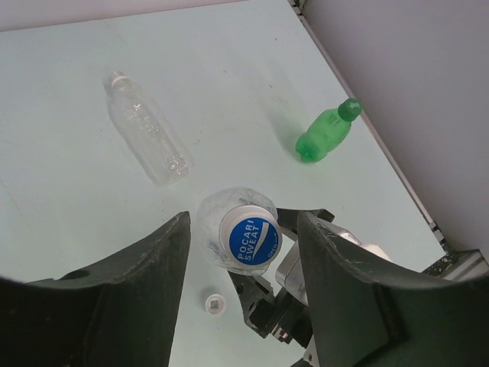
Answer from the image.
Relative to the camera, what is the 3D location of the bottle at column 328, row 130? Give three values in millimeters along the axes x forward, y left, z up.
(494, -135, 92)

